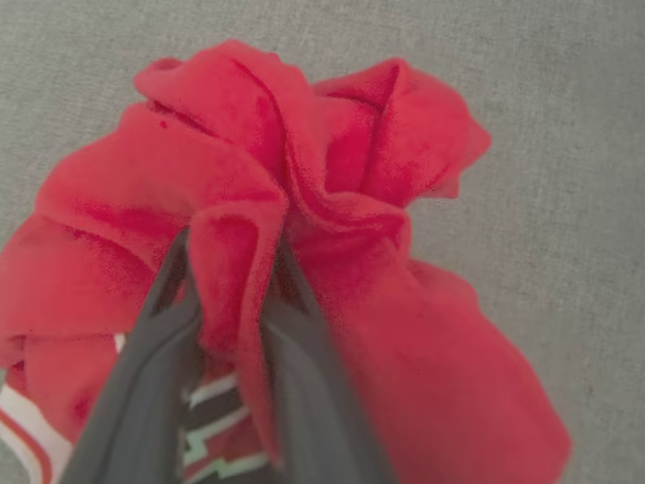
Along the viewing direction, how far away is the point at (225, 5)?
25.6cm
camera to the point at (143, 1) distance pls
26.0cm
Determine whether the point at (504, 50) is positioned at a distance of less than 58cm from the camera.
Yes
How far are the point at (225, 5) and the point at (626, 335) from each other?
23.9cm
